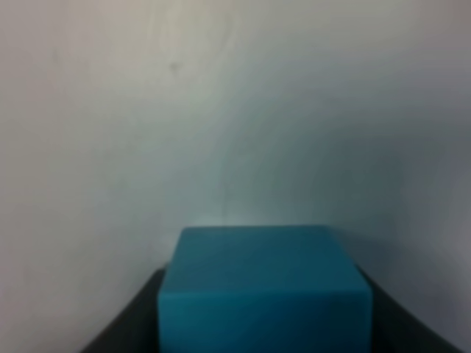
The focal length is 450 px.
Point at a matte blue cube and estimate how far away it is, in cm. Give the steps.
Position in the image: (246, 290)
Edges: (160, 289), (369, 289)
Apparent size = 369 - 160 = 209 px
Physical size: about 4.3 cm
Depth = focal length * physical size / apparent size = 450 * 4.3 / 209 = 9.3 cm
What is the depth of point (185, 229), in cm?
12.1
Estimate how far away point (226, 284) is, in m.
0.095
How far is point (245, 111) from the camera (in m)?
0.116
